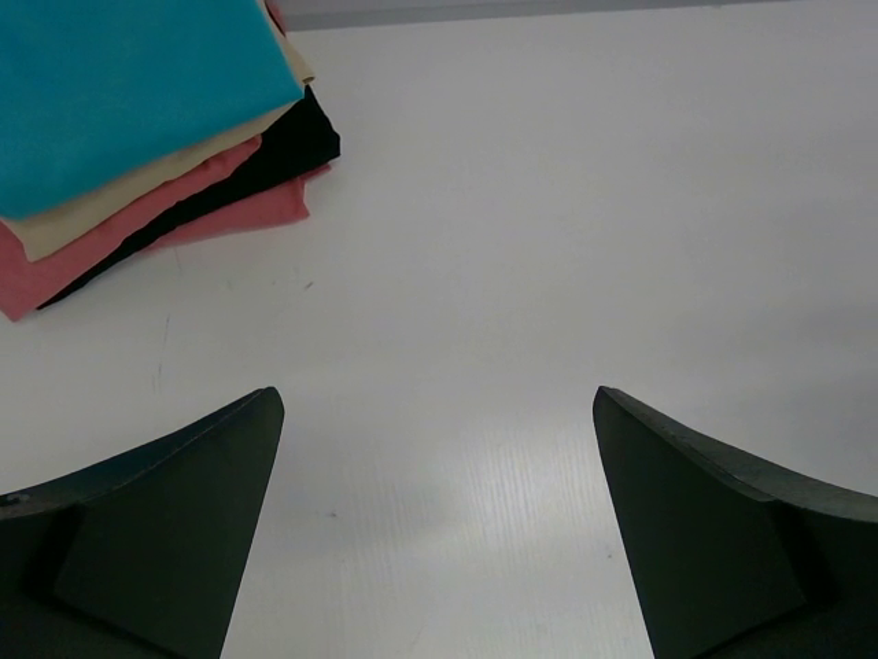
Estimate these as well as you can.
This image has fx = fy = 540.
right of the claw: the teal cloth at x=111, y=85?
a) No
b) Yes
a
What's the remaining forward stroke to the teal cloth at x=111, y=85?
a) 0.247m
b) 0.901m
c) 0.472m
a
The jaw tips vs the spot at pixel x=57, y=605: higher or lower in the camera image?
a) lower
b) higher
b
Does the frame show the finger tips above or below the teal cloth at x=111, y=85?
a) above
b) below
b
